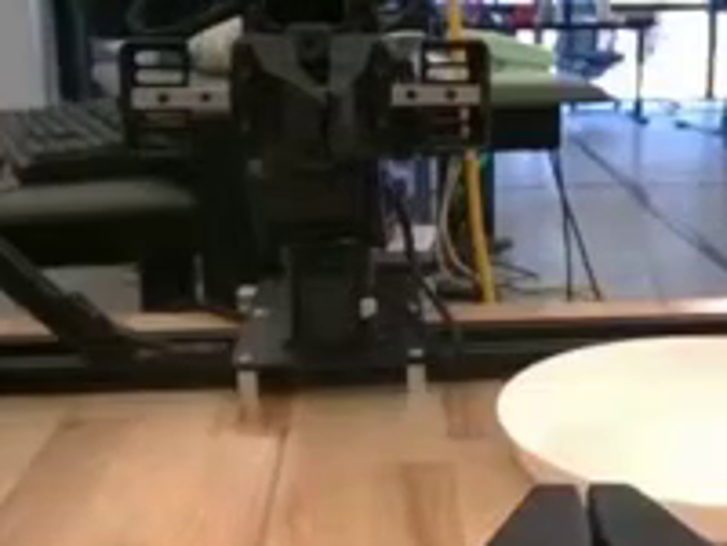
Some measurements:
- Estimate depth: pixel (x=325, y=296). (in inches)
- 30.1 in
- Find the distance between pixel (x=710, y=515) and the camera. (in inches)
- 20.2 in
- Is it pixel (x=9, y=267) or pixel (x=637, y=256) that's closer to the camera?
- pixel (x=9, y=267)
- Would you say pixel (x=187, y=489) or pixel (x=623, y=132) is farther from the camera?
- pixel (x=623, y=132)
- Estimate depth: pixel (x=92, y=416). (in inches)
- 28.8 in
